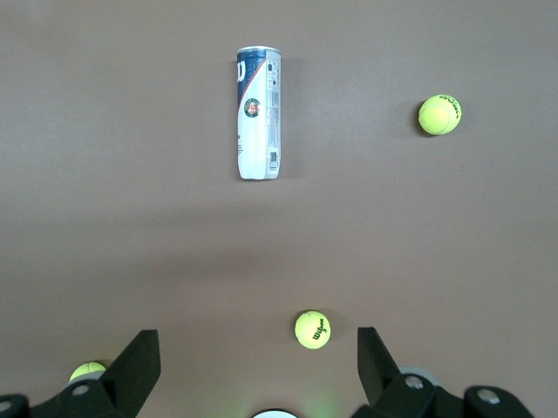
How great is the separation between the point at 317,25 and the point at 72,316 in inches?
29.05

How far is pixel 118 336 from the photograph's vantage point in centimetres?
69.1

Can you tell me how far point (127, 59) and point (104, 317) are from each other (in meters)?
0.505

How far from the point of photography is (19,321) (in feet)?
2.260

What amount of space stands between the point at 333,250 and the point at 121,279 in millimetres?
425

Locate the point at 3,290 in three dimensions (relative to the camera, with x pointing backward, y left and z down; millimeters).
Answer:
(-677, 562, 162)

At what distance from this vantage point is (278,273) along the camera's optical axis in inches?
26.11

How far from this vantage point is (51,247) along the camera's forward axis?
26.01 inches

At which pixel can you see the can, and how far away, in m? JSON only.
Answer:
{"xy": [259, 114], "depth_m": 0.545}

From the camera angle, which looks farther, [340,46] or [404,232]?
[404,232]

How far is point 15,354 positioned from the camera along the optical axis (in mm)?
702

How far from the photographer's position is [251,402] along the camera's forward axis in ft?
2.341

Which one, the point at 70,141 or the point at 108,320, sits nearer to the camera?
the point at 70,141

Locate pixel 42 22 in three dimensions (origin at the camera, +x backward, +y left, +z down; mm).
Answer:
(-588, 420, -331)

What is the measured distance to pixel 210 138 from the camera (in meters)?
0.623

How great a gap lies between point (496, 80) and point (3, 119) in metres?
0.900

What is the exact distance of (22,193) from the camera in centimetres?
64.2

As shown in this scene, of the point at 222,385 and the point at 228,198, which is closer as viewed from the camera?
the point at 228,198
